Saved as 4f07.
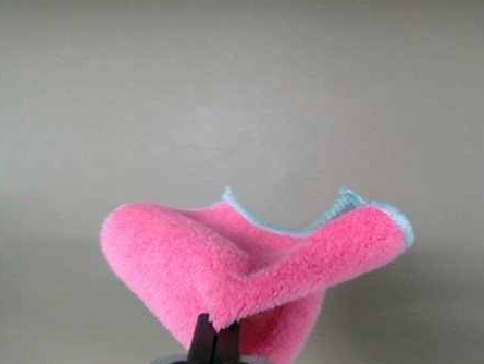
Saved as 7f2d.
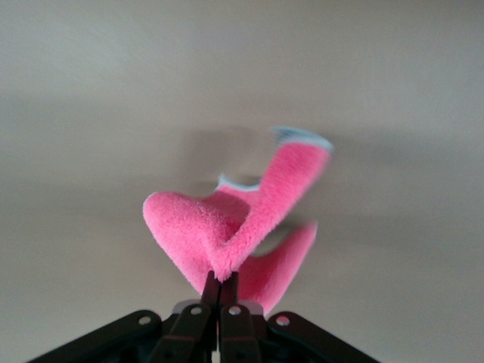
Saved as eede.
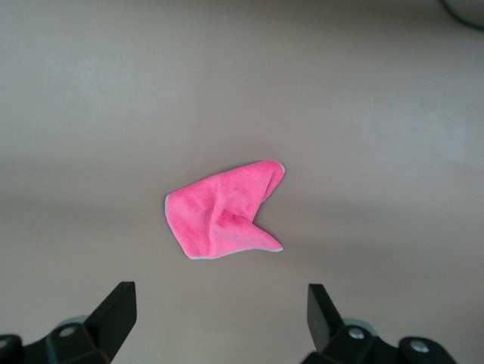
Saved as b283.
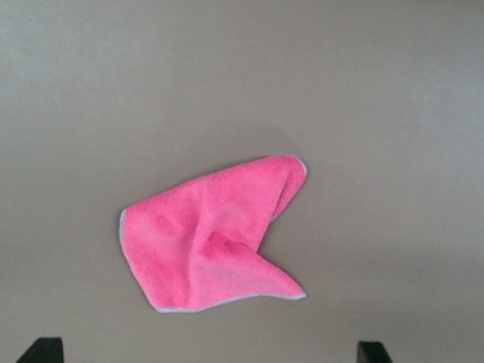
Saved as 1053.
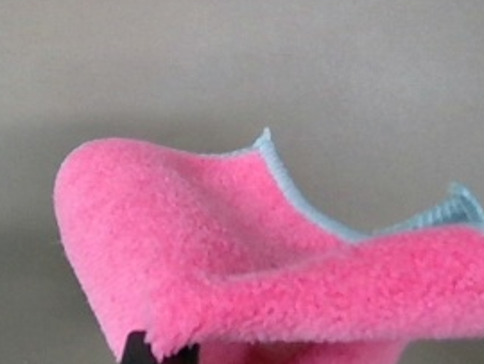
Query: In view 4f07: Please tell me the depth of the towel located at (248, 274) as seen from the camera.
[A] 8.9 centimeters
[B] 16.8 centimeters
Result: B
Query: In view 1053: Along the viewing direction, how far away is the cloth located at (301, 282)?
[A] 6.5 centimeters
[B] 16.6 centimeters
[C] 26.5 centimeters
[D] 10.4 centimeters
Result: B
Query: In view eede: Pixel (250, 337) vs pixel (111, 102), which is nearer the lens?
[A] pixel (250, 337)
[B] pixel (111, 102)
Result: B
